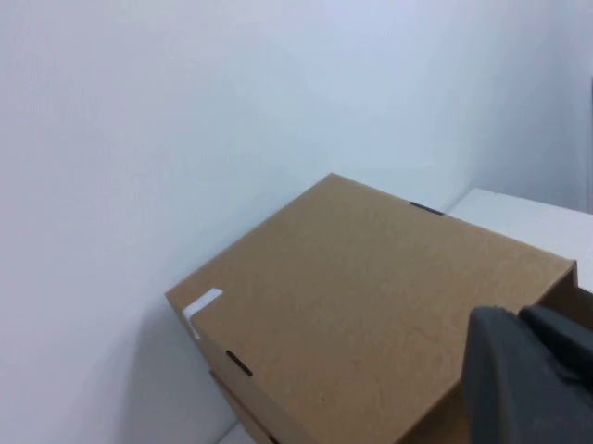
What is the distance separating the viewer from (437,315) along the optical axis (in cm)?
43.5

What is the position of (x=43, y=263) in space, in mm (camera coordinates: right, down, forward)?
(-208, 29, 477)

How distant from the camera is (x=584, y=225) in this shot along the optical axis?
0.746 metres

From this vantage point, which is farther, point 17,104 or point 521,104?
point 521,104

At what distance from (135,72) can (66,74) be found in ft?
0.187

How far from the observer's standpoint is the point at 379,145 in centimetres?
70.0

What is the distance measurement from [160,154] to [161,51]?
89 mm

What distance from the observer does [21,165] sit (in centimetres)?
44.2

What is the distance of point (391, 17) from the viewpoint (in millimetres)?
648

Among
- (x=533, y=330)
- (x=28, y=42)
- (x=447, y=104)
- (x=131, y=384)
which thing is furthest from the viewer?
(x=447, y=104)

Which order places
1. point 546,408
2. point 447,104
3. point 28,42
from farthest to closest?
point 447,104 > point 28,42 > point 546,408

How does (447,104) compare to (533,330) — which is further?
(447,104)

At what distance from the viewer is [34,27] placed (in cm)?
42.0

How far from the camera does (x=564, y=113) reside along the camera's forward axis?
99.0 cm

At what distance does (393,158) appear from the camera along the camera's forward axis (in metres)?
0.725

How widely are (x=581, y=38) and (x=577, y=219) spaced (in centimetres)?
38.0

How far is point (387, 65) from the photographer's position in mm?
667

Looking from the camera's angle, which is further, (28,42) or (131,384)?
(131,384)

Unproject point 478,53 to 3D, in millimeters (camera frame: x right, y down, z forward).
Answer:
(258, -243, 777)

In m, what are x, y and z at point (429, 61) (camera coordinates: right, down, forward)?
(0.176, -0.213, 0.715)

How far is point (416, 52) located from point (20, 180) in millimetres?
478

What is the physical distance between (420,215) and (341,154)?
154 millimetres

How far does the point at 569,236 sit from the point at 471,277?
1.154 feet
